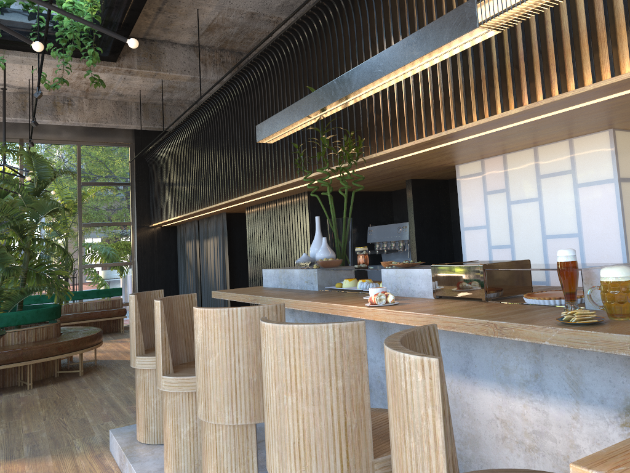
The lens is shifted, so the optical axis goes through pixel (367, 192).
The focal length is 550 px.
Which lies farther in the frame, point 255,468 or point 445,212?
point 445,212

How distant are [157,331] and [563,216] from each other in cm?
288

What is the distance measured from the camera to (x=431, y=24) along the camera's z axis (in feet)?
9.22

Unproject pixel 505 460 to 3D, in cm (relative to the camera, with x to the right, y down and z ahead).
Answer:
(61, 117, 239)

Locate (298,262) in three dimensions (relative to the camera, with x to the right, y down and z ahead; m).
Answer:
(-0.51, 0.52, 4.07)

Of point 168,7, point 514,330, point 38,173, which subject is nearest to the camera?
point 514,330

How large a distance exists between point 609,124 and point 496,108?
837 mm

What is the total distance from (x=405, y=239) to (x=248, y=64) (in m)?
2.67

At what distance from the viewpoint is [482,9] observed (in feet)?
8.25

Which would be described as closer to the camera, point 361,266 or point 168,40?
point 361,266

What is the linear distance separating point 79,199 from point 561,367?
1075cm

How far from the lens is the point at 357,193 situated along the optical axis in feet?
22.3

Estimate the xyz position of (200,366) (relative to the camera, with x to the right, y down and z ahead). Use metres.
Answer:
(-0.73, 0.76, 2.39)

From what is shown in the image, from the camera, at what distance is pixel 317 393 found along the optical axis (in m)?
1.62

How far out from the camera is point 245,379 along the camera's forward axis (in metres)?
2.28

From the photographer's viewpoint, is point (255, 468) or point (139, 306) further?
point (139, 306)

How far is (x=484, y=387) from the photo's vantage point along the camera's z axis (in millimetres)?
2498

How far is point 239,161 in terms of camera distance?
6926 millimetres

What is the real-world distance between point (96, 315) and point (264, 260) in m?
4.63

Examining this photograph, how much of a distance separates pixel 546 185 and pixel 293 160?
8.30 feet

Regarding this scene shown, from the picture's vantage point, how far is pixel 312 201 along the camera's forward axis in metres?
6.45

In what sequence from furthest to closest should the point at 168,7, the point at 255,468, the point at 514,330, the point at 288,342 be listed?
the point at 168,7, the point at 255,468, the point at 514,330, the point at 288,342

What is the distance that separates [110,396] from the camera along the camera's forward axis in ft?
18.2
